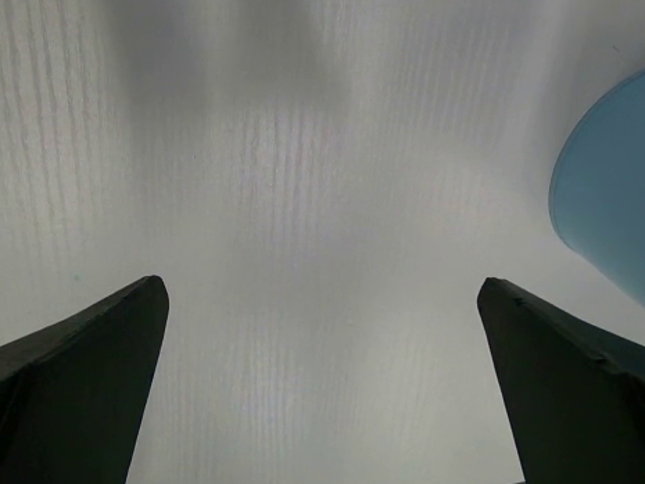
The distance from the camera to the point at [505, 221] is 10 inches.
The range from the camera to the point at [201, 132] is 8 inches.
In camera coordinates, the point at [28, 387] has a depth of 3 inches.
